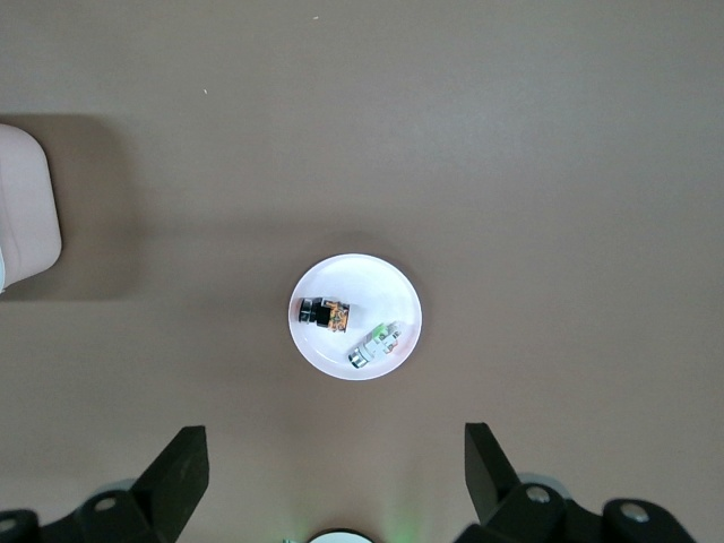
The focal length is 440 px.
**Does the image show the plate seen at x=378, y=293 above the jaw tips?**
yes

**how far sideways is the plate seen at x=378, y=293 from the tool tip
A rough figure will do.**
right: 34mm

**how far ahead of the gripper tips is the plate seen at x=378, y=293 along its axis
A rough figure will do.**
442mm

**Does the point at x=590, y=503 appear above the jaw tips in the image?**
no

